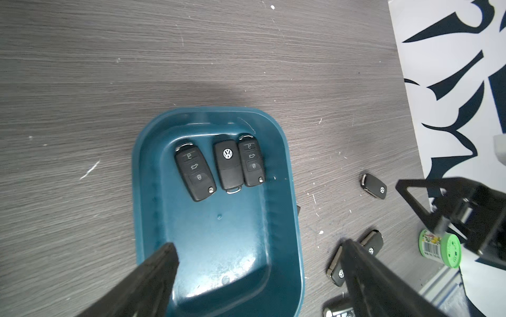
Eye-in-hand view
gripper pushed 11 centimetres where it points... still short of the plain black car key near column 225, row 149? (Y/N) Y
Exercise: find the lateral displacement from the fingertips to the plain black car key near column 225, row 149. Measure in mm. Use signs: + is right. -40
